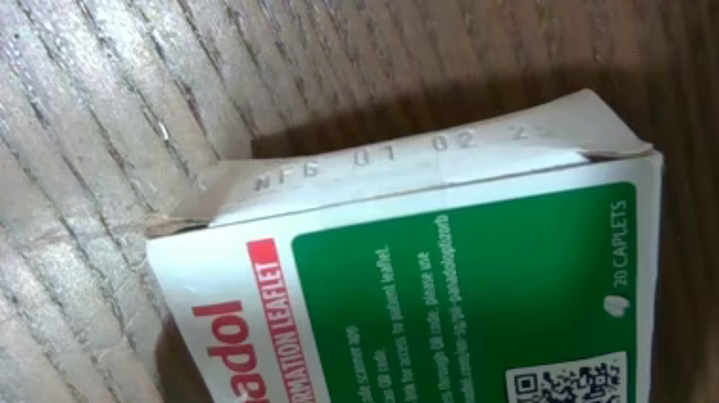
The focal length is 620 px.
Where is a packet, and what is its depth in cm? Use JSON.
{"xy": [407, 277], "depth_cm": 6.3}
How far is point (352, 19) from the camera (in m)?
0.081
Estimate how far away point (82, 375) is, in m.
0.106
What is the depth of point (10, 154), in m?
0.089
